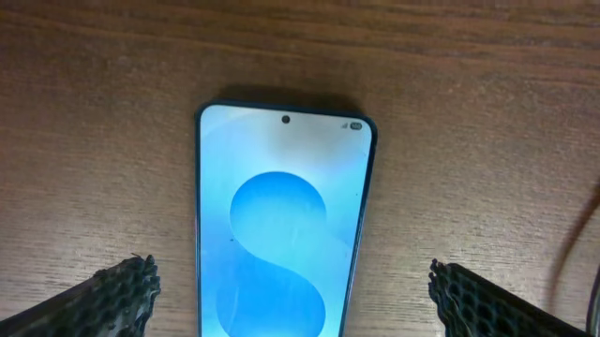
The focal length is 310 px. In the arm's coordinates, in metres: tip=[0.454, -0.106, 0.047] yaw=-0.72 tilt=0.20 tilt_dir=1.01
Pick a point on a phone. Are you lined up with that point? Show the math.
Phone: pixel (284, 157)
Going straight down, the gripper lands at: (301, 218)
Gap right in the picture ≈ -0.008 m
Gap up in the picture ≈ 0.027 m
Picture right, in the arm's axes = (cos(yaw), sin(yaw)) = (cos(-0.72), sin(-0.72)) = (0.752, -0.659)
Picture up, in the arm's axes = (-sin(yaw), cos(yaw)) = (0.659, 0.752)
Move = gap right × picture right + gap up × picture up = -0.008 × (0.752, -0.659) + 0.027 × (0.659, 0.752) = (0.012, 0.026) m
New position = tip + move = (0.454, -0.106) + (0.012, 0.026) = (0.466, -0.080) m
Distance to move = √(0.012² + 0.026²) = 0.029 m
Lined up (within 0.02 m)? 0.029 ≥ 0.02, so no
